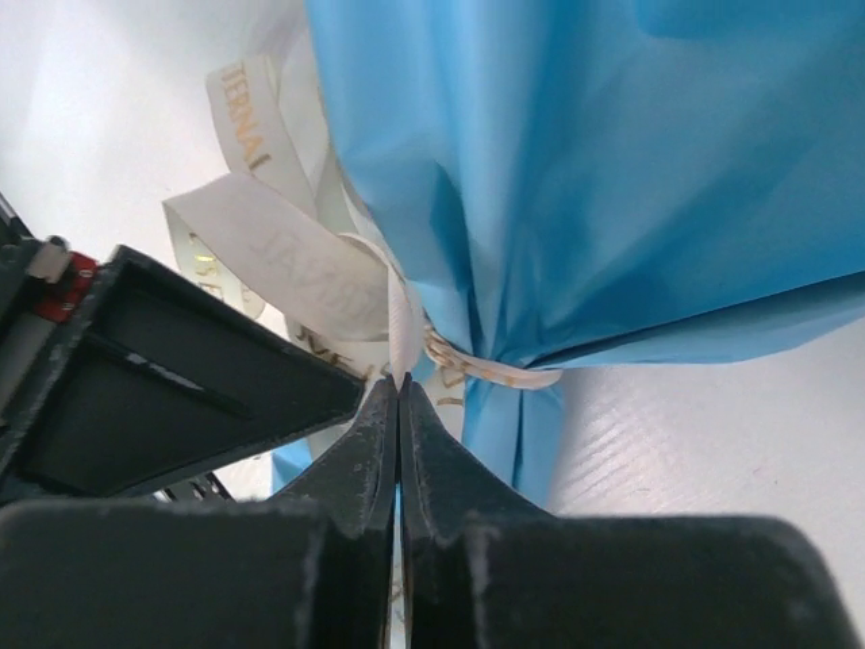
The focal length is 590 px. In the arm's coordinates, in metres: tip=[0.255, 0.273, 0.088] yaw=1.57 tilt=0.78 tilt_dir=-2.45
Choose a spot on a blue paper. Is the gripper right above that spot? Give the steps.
Blue paper: pixel (660, 176)
Where the gripper would land: (443, 361)
Error right in the image: about 0.042 m
Error up in the image: about 0.050 m
Image right, in the arm's axes = (cos(yaw), sin(yaw)) = (cos(1.57), sin(1.57)) = (0.001, 1.000)
Image up, in the arm's axes = (-sin(yaw), cos(yaw)) = (-1.000, 0.001)
Move = error right * image right + error up * image up = 0.042 * (0.001, 1.000) + 0.050 * (-1.000, 0.001) = (-0.050, 0.042) m
New position = tip + move = (0.255, 0.273) + (-0.050, 0.042) = (0.205, 0.315) m
Length of the move = sqrt((-0.050)^2 + 0.042^2) = 0.065 m
Lined up (within 0.02 m)? 0.065 >= 0.02, so no
